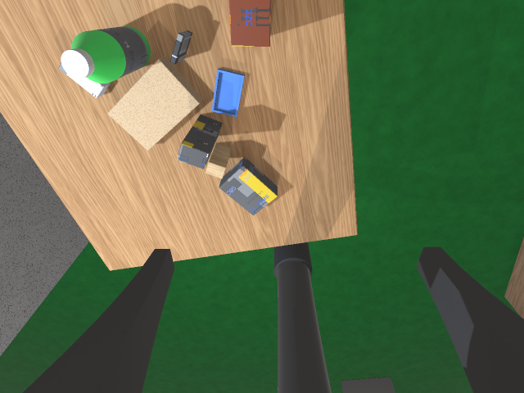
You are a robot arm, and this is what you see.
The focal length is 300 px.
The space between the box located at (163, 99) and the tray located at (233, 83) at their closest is 1.8 centimeters.
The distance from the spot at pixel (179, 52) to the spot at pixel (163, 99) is 8.3 centimeters.
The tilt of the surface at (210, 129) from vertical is 0 degrees.
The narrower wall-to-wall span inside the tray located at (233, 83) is 3.7 centimeters.
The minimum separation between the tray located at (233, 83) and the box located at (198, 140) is 1.6 centimeters.
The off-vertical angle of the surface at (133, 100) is 90 degrees.
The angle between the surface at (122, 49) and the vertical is 0 degrees.
